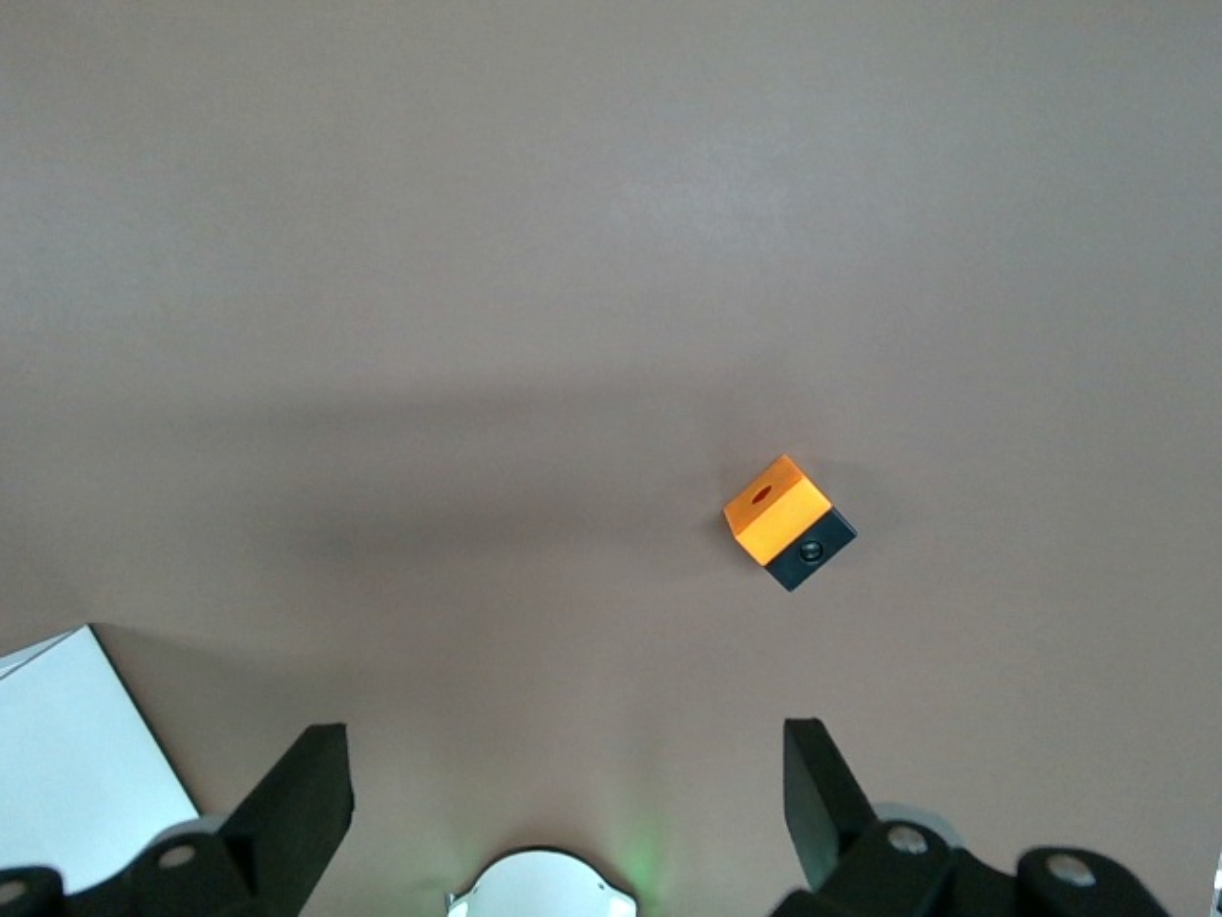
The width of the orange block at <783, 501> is 0.071 m.
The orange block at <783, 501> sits 0.562 m from the camera.
